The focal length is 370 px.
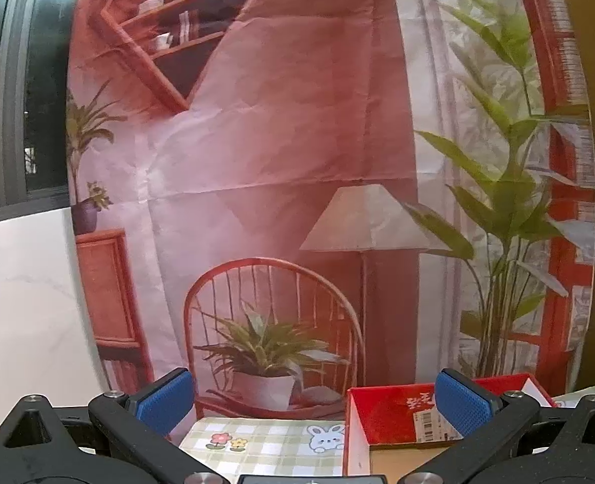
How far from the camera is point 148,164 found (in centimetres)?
78.0

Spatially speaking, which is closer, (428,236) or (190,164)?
(428,236)

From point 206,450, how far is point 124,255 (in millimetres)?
489

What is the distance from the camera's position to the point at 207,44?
70.9 centimetres

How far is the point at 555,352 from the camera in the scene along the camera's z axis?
62.5 centimetres

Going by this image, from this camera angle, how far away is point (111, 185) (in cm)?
81.2

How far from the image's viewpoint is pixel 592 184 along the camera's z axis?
560mm

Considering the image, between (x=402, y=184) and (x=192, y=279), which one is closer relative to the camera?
(x=402, y=184)

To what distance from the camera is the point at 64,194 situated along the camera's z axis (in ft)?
3.347

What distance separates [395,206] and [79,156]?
0.774 meters

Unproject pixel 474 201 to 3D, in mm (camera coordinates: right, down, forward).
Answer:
(325, -81, 634)

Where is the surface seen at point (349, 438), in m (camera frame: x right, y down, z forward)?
(0.066, 0.248, 0.423)

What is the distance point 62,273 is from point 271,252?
692mm

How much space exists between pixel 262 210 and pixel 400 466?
1.711 ft

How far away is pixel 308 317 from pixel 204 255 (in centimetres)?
25.3

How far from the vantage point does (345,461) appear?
374mm

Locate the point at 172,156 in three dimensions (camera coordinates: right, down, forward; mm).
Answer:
(-269, -188, 763)

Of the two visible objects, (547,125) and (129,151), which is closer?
(547,125)

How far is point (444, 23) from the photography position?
0.592 m

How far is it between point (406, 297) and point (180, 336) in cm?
51.3

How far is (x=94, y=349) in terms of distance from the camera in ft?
3.256
